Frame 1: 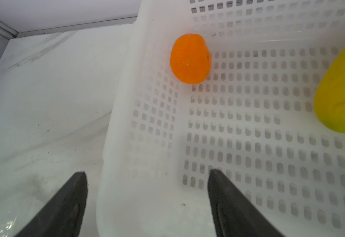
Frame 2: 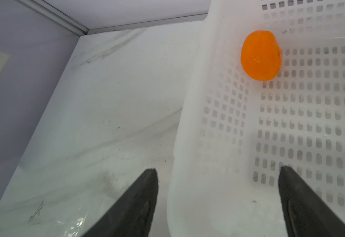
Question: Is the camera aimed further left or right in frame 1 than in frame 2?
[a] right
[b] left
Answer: [a] right

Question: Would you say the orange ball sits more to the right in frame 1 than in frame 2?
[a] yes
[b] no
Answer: [b] no

